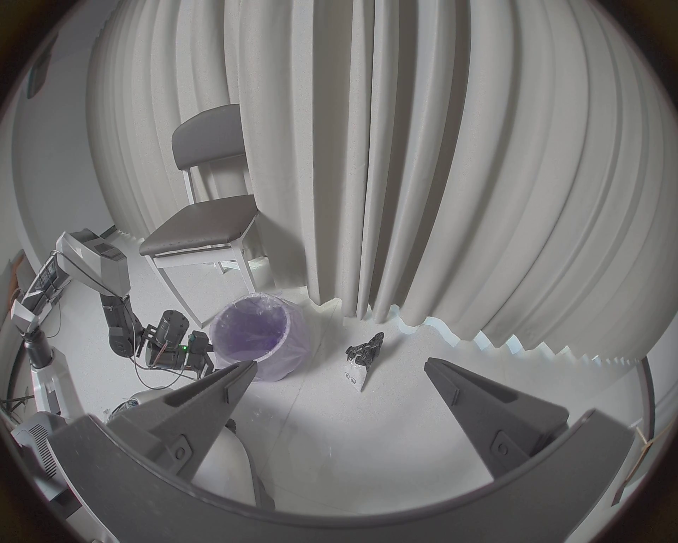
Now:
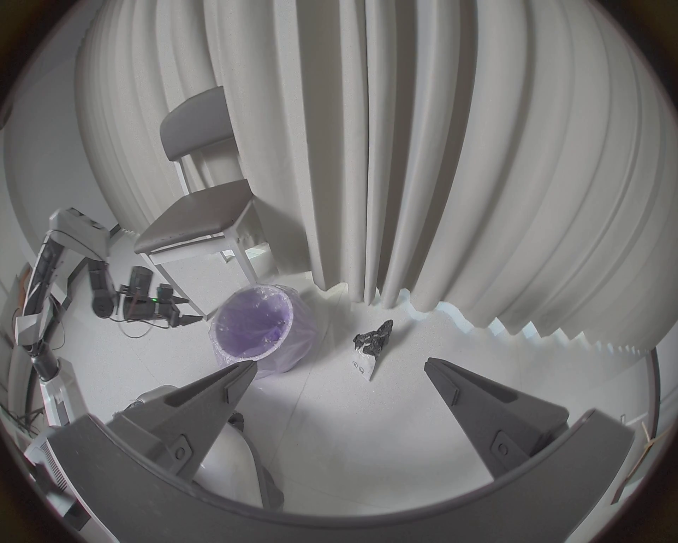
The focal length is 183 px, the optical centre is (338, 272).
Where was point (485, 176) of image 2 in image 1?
[468, 202]
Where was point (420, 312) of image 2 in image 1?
[409, 326]
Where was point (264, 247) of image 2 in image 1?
[261, 261]
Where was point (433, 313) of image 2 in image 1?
[422, 327]
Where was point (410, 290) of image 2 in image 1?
[400, 305]
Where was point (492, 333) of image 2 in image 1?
[478, 346]
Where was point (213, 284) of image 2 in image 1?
[209, 293]
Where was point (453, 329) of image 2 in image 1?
[441, 343]
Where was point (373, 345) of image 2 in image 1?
[365, 356]
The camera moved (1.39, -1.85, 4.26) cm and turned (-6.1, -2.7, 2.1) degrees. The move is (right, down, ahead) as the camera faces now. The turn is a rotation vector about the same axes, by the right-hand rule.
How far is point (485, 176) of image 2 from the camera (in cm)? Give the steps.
In image 1: (468, 202)
Lens distortion: too large to triangulate
Estimated depth: about 30.1 cm
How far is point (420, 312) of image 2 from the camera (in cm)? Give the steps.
In image 1: (409, 326)
Lens distortion: small
Corrected for the turn = (409, 326) rotated by (6.1, 2.7, -2.1) degrees = (419, 303)
Disparity in y = 303 - 312 = -9 px, too small to triangulate
Estimated depth: about 70.2 cm
